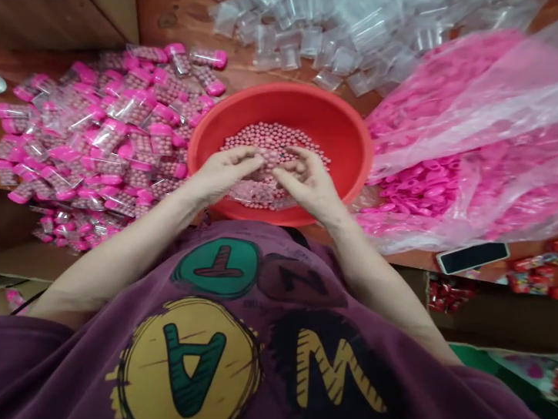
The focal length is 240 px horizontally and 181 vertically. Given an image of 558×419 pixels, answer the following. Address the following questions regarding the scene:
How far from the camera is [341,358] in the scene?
6.38 inches

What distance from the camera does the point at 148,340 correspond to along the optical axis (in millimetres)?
127

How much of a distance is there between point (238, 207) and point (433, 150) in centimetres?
37.1

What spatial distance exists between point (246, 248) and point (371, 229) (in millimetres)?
452

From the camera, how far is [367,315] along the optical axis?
0.218 meters

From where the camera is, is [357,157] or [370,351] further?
[357,157]

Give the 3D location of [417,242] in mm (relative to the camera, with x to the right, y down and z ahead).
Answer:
(306, 99, 603)

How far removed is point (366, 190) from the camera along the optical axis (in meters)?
0.608

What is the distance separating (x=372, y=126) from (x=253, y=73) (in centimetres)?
27.8

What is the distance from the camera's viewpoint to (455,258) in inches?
88.34

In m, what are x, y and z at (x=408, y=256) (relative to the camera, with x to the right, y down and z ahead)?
(0.318, 0.156, 0.667)

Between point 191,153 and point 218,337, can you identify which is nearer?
point 218,337

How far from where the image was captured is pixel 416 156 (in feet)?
1.598

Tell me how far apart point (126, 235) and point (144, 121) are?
0.953 feet

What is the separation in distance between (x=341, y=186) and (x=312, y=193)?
0.195m

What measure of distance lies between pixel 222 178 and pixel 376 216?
42.7cm

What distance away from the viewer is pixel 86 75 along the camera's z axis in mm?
399

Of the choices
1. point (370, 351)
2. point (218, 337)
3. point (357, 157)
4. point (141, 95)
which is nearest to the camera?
point (218, 337)

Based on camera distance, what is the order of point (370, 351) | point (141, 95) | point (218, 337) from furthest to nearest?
point (141, 95) → point (370, 351) → point (218, 337)

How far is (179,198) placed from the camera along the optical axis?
28.5 centimetres

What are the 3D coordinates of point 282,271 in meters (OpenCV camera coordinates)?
(0.003, 0.086, 0.255)

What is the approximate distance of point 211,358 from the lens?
0.139 metres

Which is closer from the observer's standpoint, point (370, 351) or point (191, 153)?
point (370, 351)
